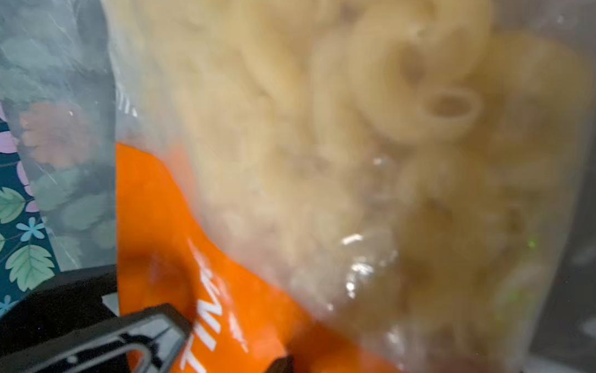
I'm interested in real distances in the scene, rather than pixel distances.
How far are pixel (349, 329) and pixel (145, 359) from each other?
Answer: 9cm
From the camera's point of view, is pixel (260, 17) or pixel (61, 7) farther away?
Answer: pixel (61, 7)
From where the camera is, is pixel (35, 16) the more distant one compared to pixel (564, 357)?
Answer: yes
Compute the depth of pixel (19, 164) in camera coordinates.
Answer: 67cm
